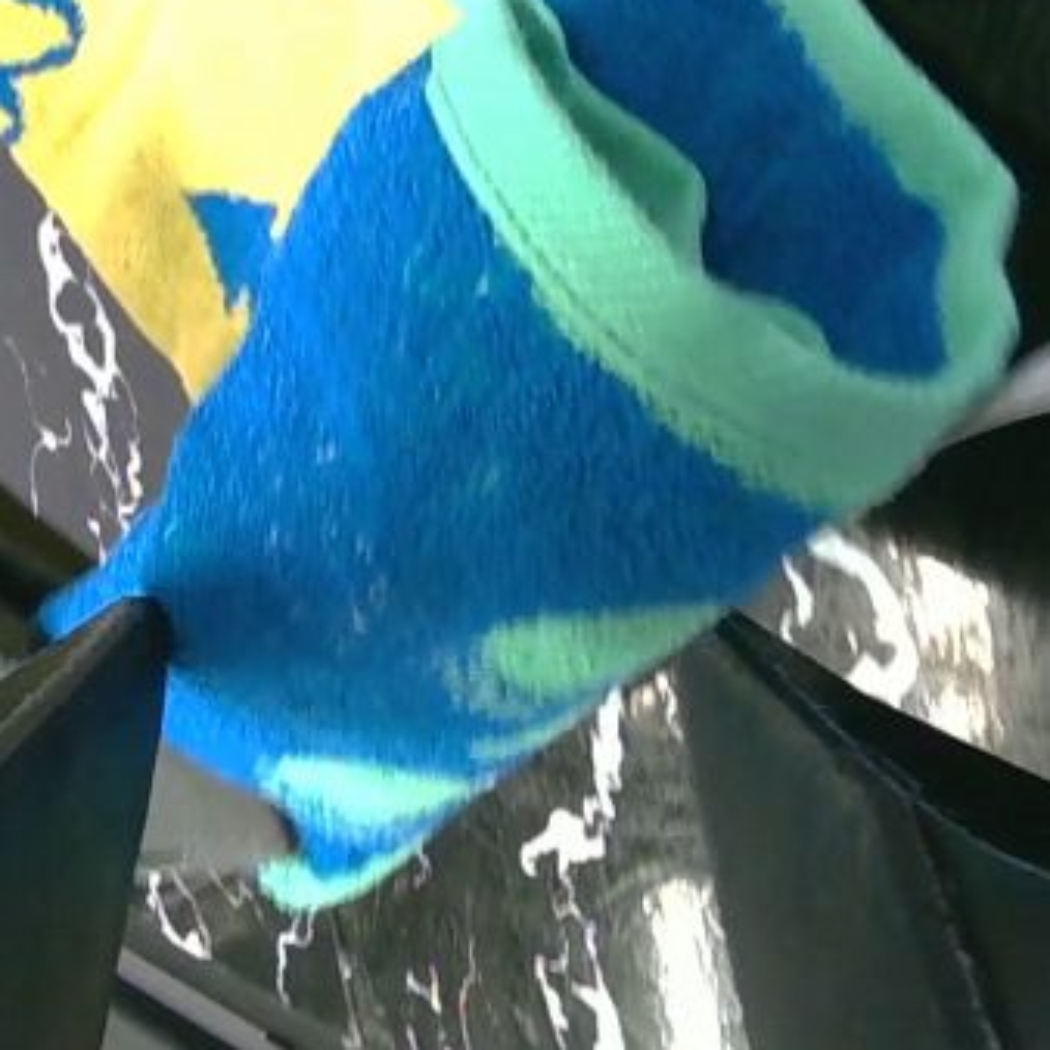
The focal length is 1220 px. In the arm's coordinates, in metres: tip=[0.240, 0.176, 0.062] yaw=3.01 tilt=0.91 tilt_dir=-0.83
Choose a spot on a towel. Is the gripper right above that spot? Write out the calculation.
Towel: pixel (396, 641)
Going straight down, the gripper lands at: (658, 516)
Offset right in the picture ≈ 0.011 m, ignoring height (the point only appears left of the landing spot because of the viewpoint)
Offset up in the picture ≈ 0.008 m, ignoring height (the point only appears below the landing spot because of the viewpoint)
Picture right, in the arm's axes = (cos(yaw), sin(yaw)) = (cos(3.01), sin(3.01)) = (-0.991, 0.131)
Picture up, in the arm's axes = (-sin(yaw), cos(yaw)) = (-0.131, -0.991)
Move = offset right · picture right + offset up · picture up = 0.011 · (-0.991, 0.131) + 0.008 · (-0.131, -0.991) = (-0.012, -0.006) m
Target = tip + move = (0.240, 0.176) + (-0.012, -0.006) = (0.228, 0.170) m
Distance to move = √((-0.012)² + (-0.006)²) = 0.013 m
Lined up (within 0.02 m)? 0.013 < 0.02, so yes
